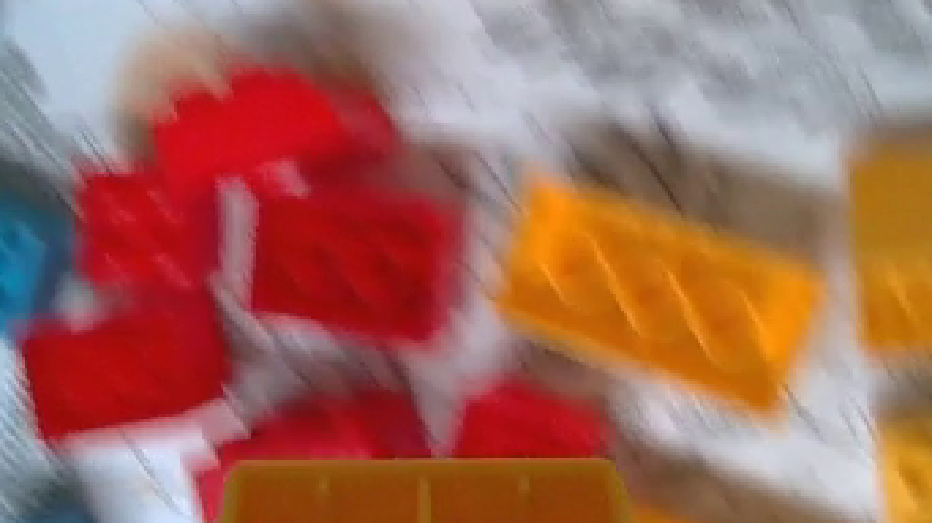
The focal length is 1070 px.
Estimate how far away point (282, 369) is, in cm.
27.3
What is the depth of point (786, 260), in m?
0.229
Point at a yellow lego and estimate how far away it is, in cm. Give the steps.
Location: (619, 279)
Edges: (513, 245), (802, 341)
Span in the image = sqrt((802 - 513)^2 + (341 - 245)^2) = 305 px
True span ≈ 6.1 cm
Distance from the camera = focal length * true span / span in the image = 1070 * 6.1 / 305 = 21.4 cm
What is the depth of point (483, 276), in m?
0.253
